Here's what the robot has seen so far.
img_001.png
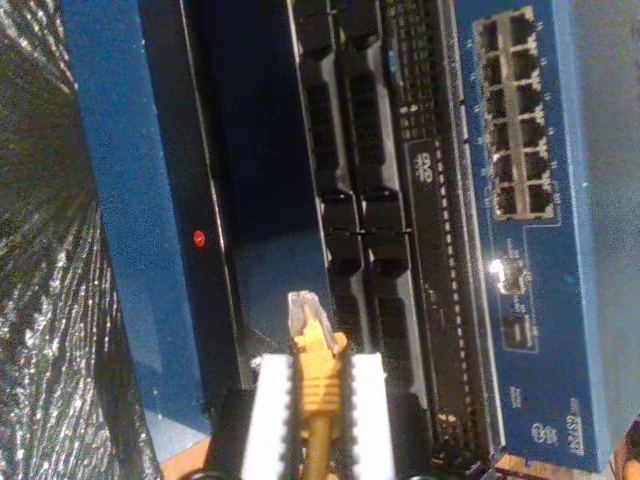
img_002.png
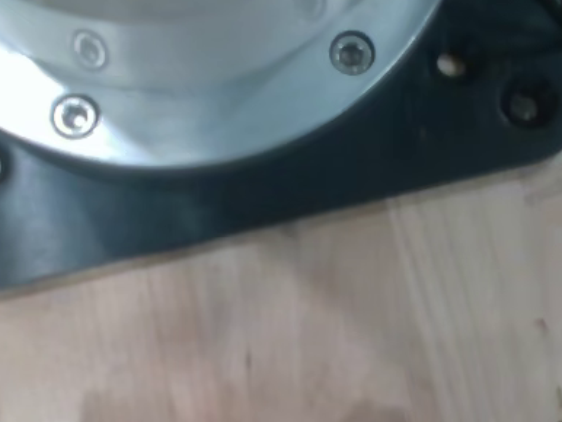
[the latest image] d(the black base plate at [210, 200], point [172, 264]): 1.5 cm
